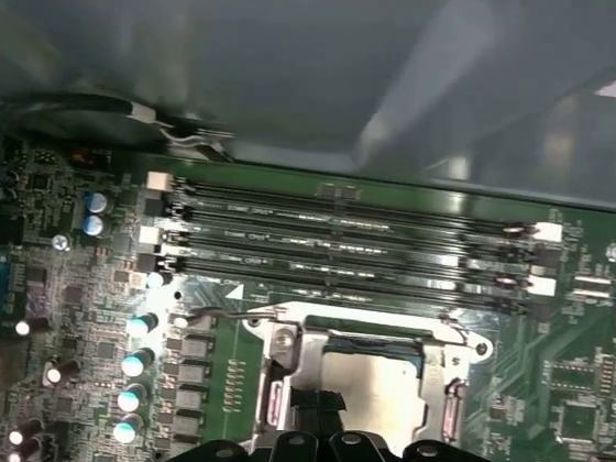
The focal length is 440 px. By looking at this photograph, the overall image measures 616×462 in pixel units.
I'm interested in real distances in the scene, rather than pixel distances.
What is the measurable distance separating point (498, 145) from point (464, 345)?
9.1 centimetres

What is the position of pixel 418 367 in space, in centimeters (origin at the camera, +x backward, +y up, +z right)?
(-17.5, -5.5, 4.4)

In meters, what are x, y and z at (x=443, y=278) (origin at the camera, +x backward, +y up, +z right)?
(-0.182, -0.020, 0.056)

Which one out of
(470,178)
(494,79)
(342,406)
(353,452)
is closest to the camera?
(494,79)

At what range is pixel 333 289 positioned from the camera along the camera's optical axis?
180 millimetres

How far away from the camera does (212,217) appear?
177 mm

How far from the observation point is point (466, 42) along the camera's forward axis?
2.90 inches

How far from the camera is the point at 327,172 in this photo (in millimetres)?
182

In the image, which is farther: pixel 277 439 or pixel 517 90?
pixel 277 439

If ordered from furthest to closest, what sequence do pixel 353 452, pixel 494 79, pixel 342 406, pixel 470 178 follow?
pixel 470 178, pixel 342 406, pixel 353 452, pixel 494 79

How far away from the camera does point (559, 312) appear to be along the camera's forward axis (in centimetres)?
18.7

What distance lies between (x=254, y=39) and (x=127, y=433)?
0.155 meters

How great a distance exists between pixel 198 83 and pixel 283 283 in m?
0.092

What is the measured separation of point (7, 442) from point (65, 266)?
76mm

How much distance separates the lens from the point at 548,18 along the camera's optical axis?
0.063 meters

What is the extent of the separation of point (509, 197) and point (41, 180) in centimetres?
19.4

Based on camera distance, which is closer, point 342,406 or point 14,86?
point 14,86

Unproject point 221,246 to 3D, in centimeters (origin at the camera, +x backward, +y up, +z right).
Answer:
(-17.7, -0.7, -3.5)

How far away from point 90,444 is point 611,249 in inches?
9.18

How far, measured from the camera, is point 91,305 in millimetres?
175

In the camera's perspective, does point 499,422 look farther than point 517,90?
Yes

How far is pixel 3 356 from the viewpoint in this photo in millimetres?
156

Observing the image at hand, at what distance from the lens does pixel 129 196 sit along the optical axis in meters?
0.178
